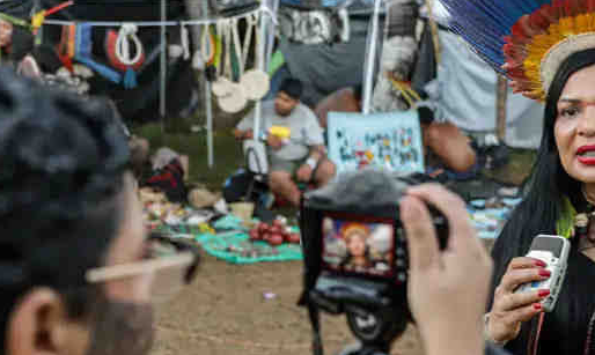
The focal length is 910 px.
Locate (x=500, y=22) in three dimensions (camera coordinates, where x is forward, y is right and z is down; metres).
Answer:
(2.24, 0.50, -0.38)

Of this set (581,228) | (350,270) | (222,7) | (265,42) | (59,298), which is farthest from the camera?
(222,7)

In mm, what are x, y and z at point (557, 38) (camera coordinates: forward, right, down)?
(2101, 594, -318)

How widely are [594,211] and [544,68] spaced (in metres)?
0.35

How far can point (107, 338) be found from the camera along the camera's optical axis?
940mm

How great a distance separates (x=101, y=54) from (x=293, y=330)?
20.1 feet

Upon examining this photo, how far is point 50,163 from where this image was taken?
0.84 m

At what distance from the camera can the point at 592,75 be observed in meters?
1.99

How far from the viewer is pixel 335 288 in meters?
1.13

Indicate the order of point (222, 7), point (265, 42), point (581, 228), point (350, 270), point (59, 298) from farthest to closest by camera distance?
point (222, 7) > point (265, 42) > point (581, 228) > point (350, 270) > point (59, 298)

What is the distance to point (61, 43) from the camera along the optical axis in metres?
10.7

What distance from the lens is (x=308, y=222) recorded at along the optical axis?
1.15 meters

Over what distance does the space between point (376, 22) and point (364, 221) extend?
27.6ft

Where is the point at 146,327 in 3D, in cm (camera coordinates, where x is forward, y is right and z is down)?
(100, -17, 16)

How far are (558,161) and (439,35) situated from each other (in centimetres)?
983

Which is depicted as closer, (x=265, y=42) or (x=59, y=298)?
(x=59, y=298)

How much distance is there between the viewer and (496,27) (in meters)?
2.27

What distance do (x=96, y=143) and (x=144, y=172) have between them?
839 centimetres

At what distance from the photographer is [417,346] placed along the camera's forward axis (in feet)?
18.1

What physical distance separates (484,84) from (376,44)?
323cm

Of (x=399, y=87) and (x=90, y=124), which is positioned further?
(x=399, y=87)

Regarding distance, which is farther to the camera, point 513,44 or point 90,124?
point 513,44

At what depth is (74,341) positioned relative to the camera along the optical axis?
35.6 inches
